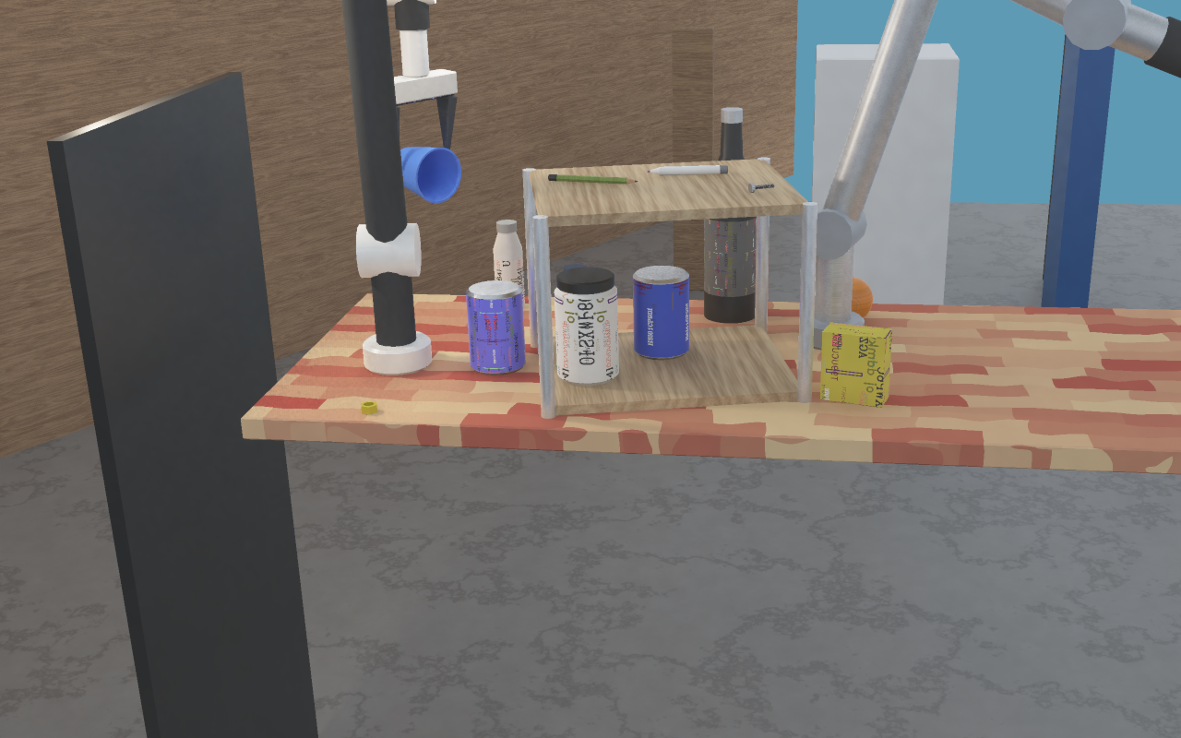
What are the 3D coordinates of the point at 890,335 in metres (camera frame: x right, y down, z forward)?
(0.363, -0.041, 1.651)

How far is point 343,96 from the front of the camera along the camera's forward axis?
447.9 centimetres

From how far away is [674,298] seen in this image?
1.768 m

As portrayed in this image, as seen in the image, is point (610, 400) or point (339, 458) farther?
point (339, 458)

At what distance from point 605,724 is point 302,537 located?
3.507ft

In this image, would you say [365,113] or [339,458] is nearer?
[365,113]

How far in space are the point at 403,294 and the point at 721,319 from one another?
1.539 feet

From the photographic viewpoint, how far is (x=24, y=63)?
11.856 ft

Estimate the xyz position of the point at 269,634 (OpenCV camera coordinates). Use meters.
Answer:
(-0.527, 0.436, 2.247)

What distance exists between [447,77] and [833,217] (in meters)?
0.703

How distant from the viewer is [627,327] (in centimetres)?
196.5

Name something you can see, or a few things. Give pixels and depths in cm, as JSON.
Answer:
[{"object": "jar", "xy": [587, 326], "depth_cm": 168.3}, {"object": "cup", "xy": [431, 172], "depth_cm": 222.8}]

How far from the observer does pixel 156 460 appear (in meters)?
1.833

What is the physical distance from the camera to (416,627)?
9.486 ft

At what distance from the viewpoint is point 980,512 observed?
3319 millimetres

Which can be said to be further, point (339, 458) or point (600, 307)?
point (339, 458)

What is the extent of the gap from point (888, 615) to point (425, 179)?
1.386 meters

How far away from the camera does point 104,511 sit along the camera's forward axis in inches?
136.09
